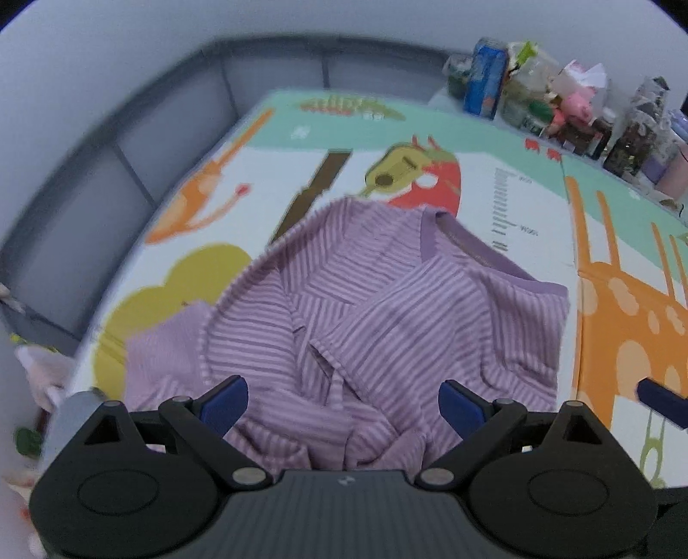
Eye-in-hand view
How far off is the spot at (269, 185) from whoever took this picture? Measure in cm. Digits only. 41.3
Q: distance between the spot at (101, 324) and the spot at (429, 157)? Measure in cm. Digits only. 52.5
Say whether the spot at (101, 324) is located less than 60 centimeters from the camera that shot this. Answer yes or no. yes
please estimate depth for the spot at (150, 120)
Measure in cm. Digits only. 106.8
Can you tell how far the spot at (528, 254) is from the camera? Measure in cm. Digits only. 35.0
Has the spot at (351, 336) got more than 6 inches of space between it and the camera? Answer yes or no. yes
